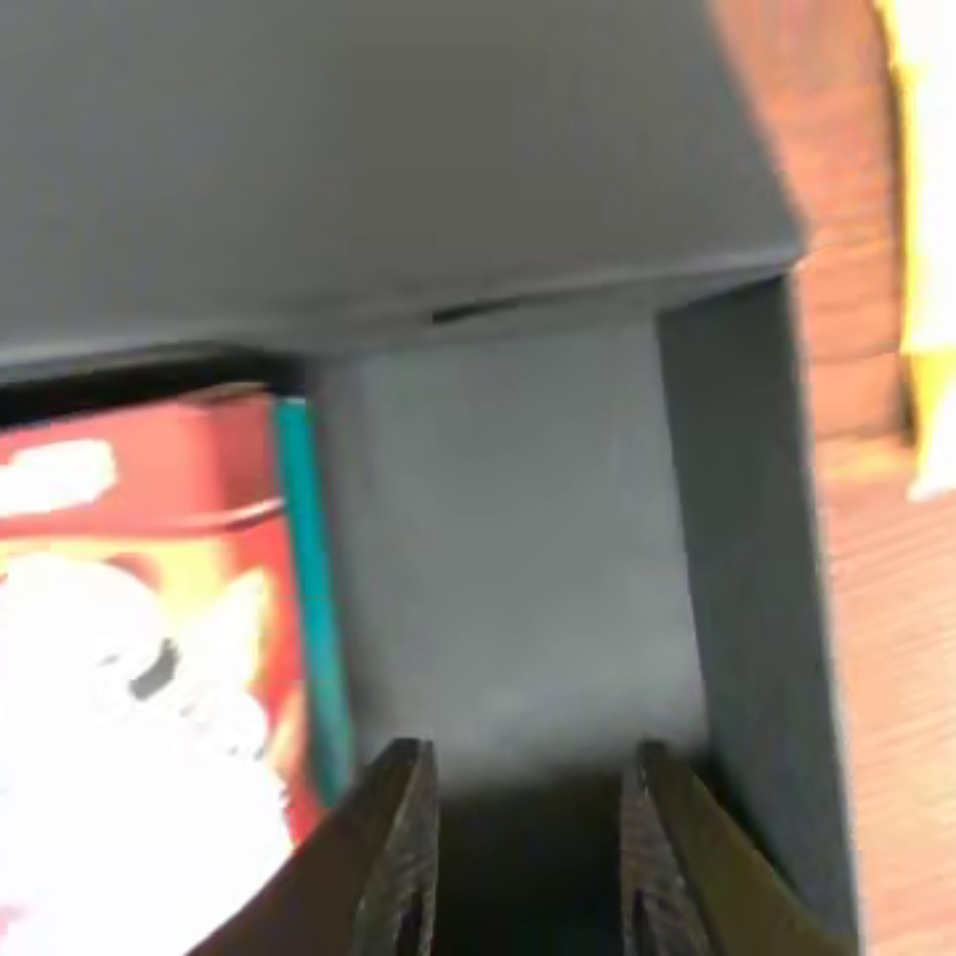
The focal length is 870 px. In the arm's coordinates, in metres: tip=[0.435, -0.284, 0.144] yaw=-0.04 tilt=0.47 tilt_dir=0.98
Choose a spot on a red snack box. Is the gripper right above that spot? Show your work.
Red snack box: pixel (59, 561)
Where the gripper would land: (379, 563)
Gap right in the image ≈ -0.062 m
Gap up in the image ≈ 0.016 m
Image right, in the arm's axes = (cos(yaw), sin(yaw)) = (cos(-0.04), sin(-0.04)) = (0.999, -0.040)
Image up, in the arm's axes = (-sin(yaw), cos(yaw)) = (0.040, 0.999)
Move = gap right · image right + gap up · image up = -0.062 · (0.999, -0.040) + 0.016 · (0.040, 0.999) = (-0.061, 0.018) m
New position = tip + move = (0.435, -0.284) + (-0.061, 0.018) = (0.374, -0.266) m
Length of the move = √((-0.061)² + 0.018²) = 0.064 m
Lined up (within 0.02 m)? 0.064 ≥ 0.02, so no
